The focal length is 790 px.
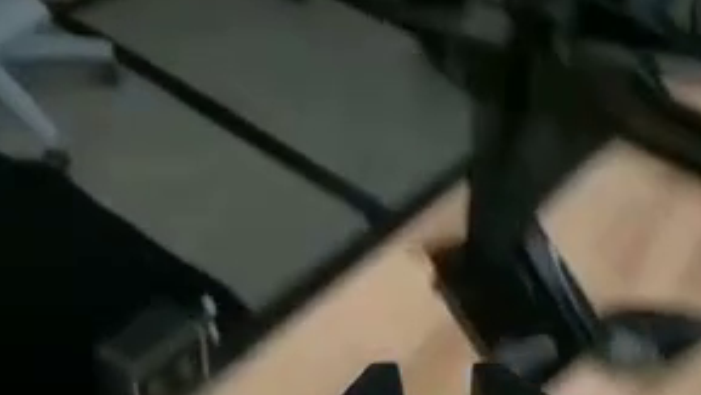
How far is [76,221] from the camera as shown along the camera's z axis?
2.425ft

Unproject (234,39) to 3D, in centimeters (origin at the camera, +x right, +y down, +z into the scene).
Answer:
(-32.9, -44.3, 231.6)

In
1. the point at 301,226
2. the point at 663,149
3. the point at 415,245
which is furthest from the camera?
the point at 301,226

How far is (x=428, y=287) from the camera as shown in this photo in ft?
1.57

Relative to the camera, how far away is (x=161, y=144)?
1.90 metres

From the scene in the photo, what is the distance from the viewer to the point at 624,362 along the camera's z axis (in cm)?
44.7

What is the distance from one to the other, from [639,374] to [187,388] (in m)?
0.25

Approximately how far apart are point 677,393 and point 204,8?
219.3cm

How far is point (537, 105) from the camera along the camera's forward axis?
0.881 ft

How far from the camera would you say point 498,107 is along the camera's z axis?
10.88 inches

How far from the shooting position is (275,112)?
205.8 cm

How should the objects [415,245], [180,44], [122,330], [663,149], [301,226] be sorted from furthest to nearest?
[180,44], [301,226], [663,149], [415,245], [122,330]

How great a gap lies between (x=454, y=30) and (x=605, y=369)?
9.88 inches

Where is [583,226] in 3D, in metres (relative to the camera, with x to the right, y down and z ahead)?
(0.161, 0.020, 0.544)

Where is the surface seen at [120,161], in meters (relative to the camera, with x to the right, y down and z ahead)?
(-0.523, -0.079, 1.839)

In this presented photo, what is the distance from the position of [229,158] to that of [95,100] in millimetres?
392

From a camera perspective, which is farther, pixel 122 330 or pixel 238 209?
pixel 238 209

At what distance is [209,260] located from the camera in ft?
5.32

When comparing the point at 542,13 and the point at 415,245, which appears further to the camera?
the point at 415,245

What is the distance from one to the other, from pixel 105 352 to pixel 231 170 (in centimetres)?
152.1

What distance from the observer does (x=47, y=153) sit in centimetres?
178.2

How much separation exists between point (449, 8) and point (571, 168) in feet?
0.24
